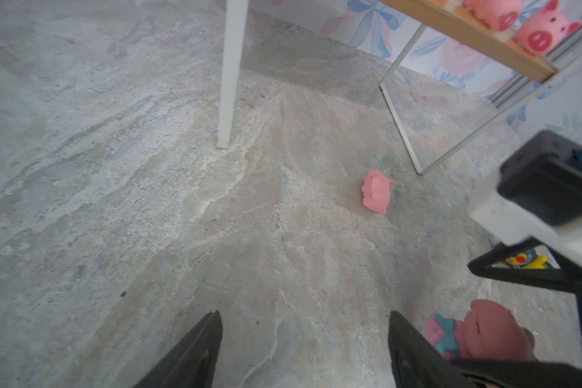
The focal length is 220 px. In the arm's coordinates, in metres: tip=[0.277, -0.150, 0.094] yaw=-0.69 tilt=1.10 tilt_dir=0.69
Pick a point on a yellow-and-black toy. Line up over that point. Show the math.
Yellow-and-black toy: at (527, 261)
Spot straight below the gripper: (264, 334)
Error right in the image: about 0.324 m
Error up in the image: about 0.079 m
Image right, in the arm's axes = (cos(yaw), sin(yaw)) = (cos(-0.69), sin(-0.69)) = (0.771, -0.637)
Image up, in the arm's axes = (-sin(yaw), cos(yaw)) = (0.637, 0.771)
Move = error right * image right + error up * image up = 0.324 * (0.771, -0.637) + 0.079 * (0.637, 0.771) = (0.300, -0.145) m
New position = tip + move = (0.277, -0.150) + (0.300, -0.145) = (0.577, -0.295) m
Length of the move = sqrt(0.300^2 + (-0.145)^2) = 0.333 m
Lined up before the move (within 0.02 m)? 0.333 >= 0.02, so no
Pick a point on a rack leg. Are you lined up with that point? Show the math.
Rack leg: at (403, 134)
Spot straight below the gripper: (264, 334)
Error right in the image: about 0.206 m
Error up in the image: about 0.274 m
Image right, in the arm's axes = (cos(yaw), sin(yaw)) = (cos(-0.69), sin(-0.69)) = (0.771, -0.637)
Image up, in the arm's axes = (-sin(yaw), cos(yaw)) = (0.637, 0.771)
Move = error right * image right + error up * image up = 0.206 * (0.771, -0.637) + 0.274 * (0.637, 0.771) = (0.333, 0.080) m
New position = tip + move = (0.277, -0.150) + (0.333, 0.080) = (0.610, -0.070) m
Length of the move = sqrt(0.333^2 + 0.080^2) = 0.342 m
Lined up (within 0.02 m)? 0.342 >= 0.02, so no
